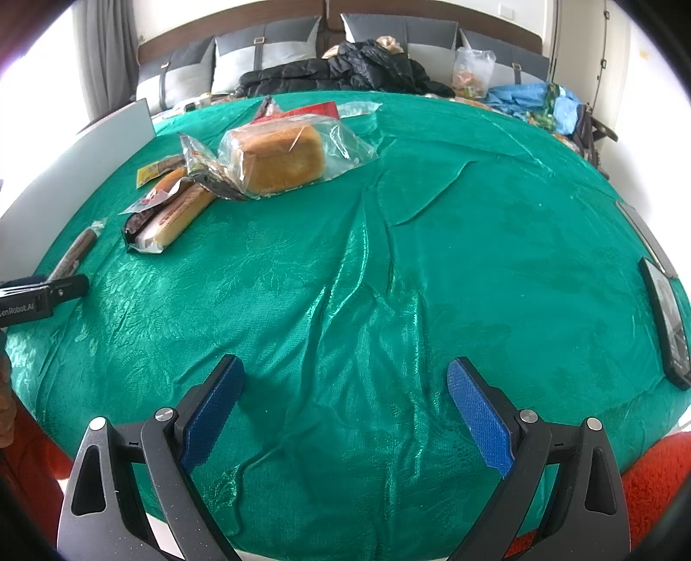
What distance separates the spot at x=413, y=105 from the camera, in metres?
around 0.419 metres
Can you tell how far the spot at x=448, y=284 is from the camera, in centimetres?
around 14.6 centimetres
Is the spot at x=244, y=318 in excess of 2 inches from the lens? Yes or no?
yes
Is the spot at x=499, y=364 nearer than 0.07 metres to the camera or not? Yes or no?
no
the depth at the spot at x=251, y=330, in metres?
around 0.129 metres
